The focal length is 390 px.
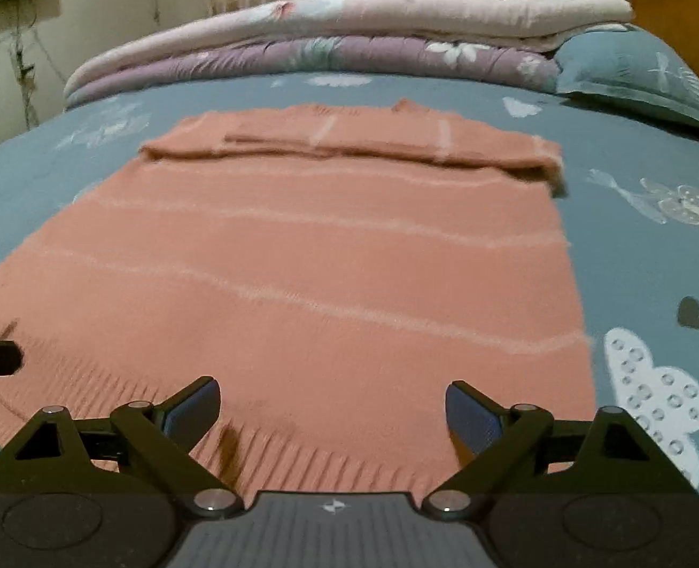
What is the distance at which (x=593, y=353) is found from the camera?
18.7cm

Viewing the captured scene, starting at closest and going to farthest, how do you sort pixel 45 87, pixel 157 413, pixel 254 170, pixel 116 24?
pixel 157 413, pixel 254 170, pixel 45 87, pixel 116 24

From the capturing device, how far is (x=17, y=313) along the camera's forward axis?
21.9 centimetres

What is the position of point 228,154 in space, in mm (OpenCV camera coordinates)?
(-136, -149, 424)

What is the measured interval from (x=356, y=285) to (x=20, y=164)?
78.6 centimetres

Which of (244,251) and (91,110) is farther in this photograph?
(91,110)

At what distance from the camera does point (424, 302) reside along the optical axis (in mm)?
216

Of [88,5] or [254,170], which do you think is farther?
[88,5]

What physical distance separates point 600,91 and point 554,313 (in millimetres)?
715

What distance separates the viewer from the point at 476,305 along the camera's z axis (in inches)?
8.32

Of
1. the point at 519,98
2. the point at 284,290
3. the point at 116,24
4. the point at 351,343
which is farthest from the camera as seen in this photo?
the point at 116,24

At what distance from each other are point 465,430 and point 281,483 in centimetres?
7.4

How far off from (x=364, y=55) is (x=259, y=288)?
2.771ft

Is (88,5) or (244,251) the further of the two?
(88,5)

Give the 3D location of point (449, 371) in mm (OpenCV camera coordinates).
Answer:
(47, 41, 180)

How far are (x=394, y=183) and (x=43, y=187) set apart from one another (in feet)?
1.59

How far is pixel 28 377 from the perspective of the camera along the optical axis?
0.579 feet

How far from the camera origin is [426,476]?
0.14 metres

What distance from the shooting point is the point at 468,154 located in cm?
35.6

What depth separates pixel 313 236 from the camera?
0.27 meters

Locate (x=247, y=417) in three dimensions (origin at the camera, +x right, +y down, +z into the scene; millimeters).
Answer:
(-44, 58, 164)

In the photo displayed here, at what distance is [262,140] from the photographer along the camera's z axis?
435 millimetres

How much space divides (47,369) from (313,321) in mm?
163
